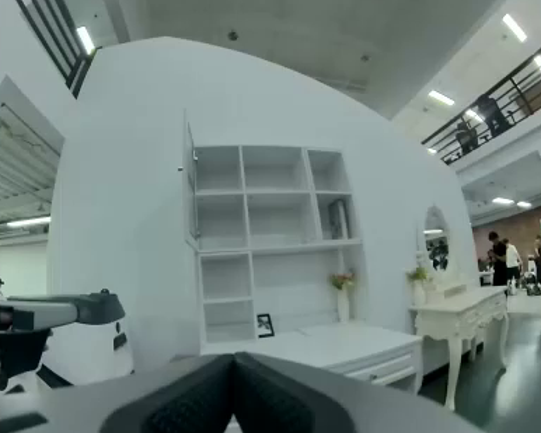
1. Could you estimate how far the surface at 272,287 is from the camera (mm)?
1303 mm
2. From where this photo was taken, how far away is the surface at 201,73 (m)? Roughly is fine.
1.74 m
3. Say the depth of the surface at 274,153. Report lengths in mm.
1404 mm
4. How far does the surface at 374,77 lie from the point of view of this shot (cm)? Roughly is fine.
474 cm
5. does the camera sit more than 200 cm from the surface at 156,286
no
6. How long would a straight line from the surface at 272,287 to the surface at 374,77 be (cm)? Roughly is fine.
578 cm
